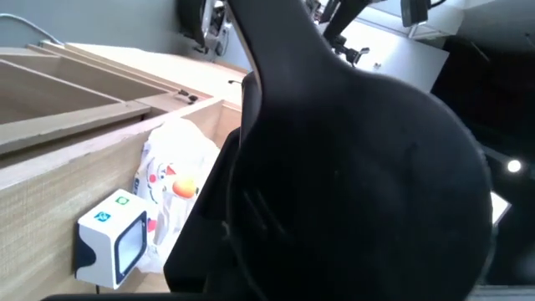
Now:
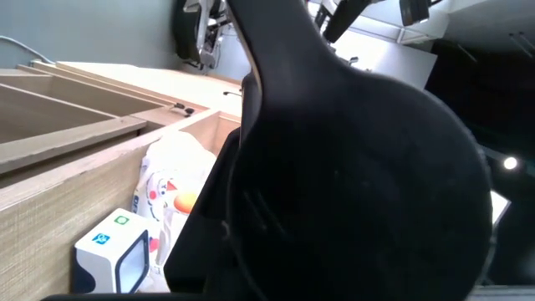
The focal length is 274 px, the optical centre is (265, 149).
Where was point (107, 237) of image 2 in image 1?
[108, 216]
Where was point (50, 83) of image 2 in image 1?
[58, 64]
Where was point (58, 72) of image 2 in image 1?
[66, 53]
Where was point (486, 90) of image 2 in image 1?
[495, 91]
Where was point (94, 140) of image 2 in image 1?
[98, 123]
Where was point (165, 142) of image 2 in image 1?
[166, 128]
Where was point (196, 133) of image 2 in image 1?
[198, 121]
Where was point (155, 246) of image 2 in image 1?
[153, 226]
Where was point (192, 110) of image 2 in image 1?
[196, 98]
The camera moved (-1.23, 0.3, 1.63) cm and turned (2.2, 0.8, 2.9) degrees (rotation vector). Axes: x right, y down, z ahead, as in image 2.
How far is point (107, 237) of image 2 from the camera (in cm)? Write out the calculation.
Same point in image 1: (108, 216)
Lens distortion: small
Without the rotation = (108, 216) rotated by (-2.2, -0.8, -2.9) degrees = (105, 236)
Shift in x = 105 - 107 = -2 px, too small to triangulate
Depth: about 36.0 cm
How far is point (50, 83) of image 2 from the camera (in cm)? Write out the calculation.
Same point in image 1: (58, 64)
Lens distortion: small
Without the rotation = (58, 64) rotated by (-2.2, -0.8, -2.9) degrees = (50, 85)
Shift in y = 85 - 83 = 2 px, too small to triangulate
Depth: about 91.7 cm
